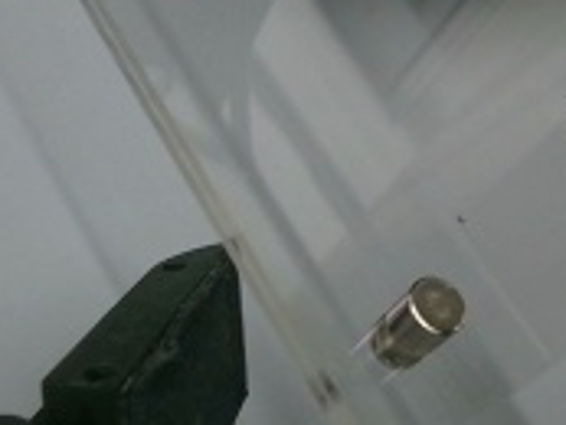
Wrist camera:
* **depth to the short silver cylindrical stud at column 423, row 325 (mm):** 101
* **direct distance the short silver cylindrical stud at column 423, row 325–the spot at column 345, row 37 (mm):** 88
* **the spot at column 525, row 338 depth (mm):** 140
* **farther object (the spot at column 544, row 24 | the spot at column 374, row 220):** spot at column 544, row 24
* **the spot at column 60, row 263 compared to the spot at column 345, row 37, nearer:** spot at column 60, row 263
